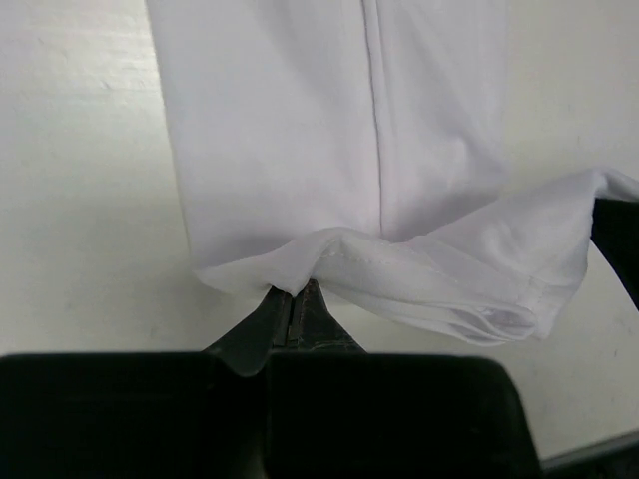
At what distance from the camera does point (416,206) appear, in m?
The depth is 0.274 m.
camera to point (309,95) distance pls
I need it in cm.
It's about 23.3 cm away.
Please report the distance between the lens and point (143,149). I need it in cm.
Close to 21.4 cm.
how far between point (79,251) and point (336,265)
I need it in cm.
approx 15.2 cm
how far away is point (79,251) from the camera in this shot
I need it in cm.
Estimated at 21.7 cm.
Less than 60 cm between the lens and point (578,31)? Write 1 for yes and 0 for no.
1
